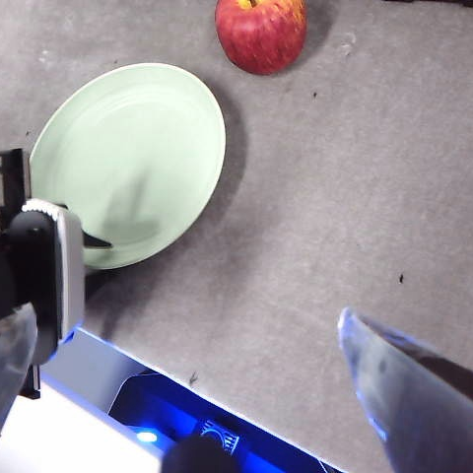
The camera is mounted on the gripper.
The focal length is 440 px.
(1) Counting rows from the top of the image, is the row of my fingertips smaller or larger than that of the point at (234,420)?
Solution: smaller
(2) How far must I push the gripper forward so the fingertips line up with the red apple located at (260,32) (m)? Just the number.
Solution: 0.257
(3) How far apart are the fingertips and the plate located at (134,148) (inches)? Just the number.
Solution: 12.3
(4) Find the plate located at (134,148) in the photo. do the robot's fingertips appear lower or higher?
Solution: lower
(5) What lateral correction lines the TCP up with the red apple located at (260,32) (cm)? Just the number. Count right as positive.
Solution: 5.3
